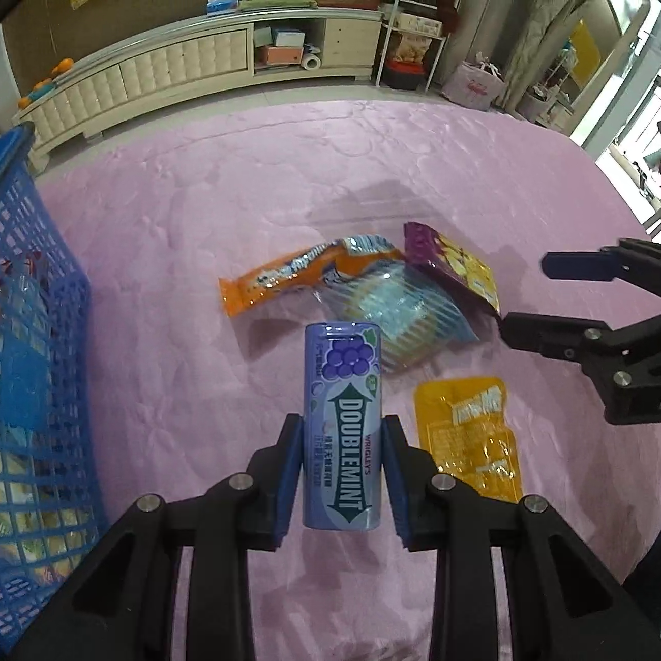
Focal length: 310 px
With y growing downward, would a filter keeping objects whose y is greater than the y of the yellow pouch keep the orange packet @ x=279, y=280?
No.

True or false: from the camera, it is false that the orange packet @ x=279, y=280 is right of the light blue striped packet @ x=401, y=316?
True.

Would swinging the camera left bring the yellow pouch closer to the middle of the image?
No.

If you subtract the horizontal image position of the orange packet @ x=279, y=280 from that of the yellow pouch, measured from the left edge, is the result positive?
Yes.

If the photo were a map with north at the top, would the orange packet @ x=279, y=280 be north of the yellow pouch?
Yes.

